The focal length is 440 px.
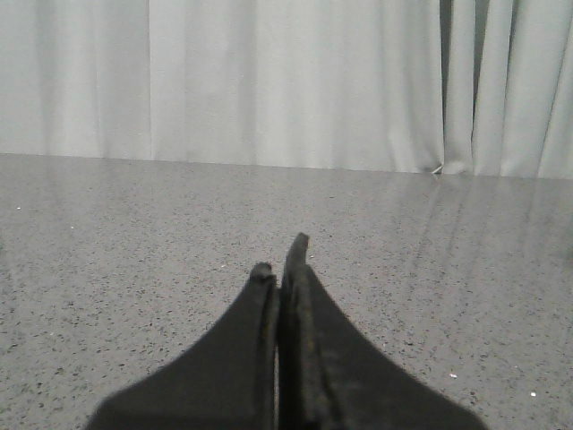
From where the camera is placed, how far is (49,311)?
0.314 meters

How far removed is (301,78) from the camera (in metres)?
0.756

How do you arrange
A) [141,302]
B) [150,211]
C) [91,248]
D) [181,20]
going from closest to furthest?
[141,302], [91,248], [150,211], [181,20]

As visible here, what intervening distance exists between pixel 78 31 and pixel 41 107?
14.8 cm

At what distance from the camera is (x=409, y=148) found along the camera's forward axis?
799mm

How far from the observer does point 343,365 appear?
0.221ft

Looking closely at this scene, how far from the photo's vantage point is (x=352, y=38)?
2.418ft

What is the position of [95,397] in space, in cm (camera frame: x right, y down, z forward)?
(-10.2, 10.8, 23.6)

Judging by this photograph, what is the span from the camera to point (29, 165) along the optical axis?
2.373 ft

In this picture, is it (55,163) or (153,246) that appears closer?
(153,246)

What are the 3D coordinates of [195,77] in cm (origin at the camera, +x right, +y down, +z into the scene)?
(-15.6, -20.0, 75.0)

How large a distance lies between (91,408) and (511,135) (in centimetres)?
79.1

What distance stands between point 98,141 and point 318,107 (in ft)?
1.293

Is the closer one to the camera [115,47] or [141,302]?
[141,302]

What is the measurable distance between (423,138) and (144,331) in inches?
24.78

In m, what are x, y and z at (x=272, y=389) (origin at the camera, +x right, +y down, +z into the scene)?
(-0.003, 0.033, 0.076)

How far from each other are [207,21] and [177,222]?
0.389 metres

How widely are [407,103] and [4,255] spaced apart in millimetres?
635

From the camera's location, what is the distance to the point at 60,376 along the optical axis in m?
0.250

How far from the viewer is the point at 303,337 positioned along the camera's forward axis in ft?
0.256

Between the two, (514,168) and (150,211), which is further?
(514,168)

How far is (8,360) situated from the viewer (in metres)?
0.261

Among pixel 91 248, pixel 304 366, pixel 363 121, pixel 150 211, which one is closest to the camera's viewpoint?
pixel 304 366
